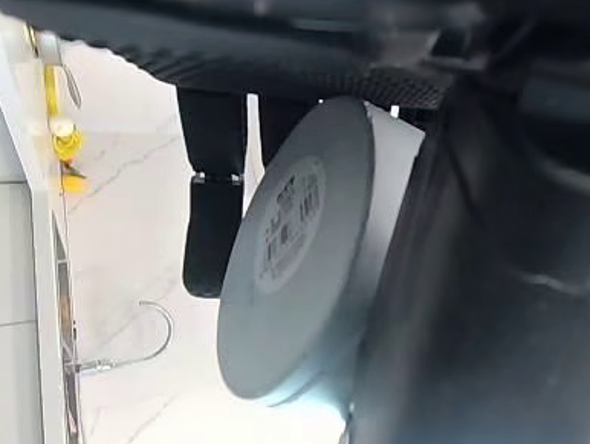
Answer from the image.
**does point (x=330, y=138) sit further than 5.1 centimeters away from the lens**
Yep.

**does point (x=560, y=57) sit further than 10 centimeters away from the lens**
Nope.

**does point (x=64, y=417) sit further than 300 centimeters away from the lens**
Nope.

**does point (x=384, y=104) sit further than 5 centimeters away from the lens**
Yep.

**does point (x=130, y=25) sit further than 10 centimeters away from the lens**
Nope.

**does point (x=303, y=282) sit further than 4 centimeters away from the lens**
Yep.

